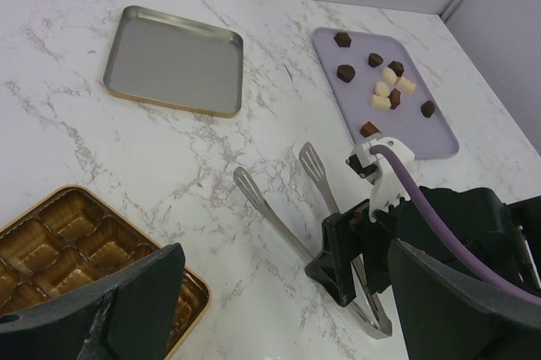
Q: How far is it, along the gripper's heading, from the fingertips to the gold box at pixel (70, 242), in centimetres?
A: about 10.2 cm
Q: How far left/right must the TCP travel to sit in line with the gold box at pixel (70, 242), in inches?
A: 7.7 in left
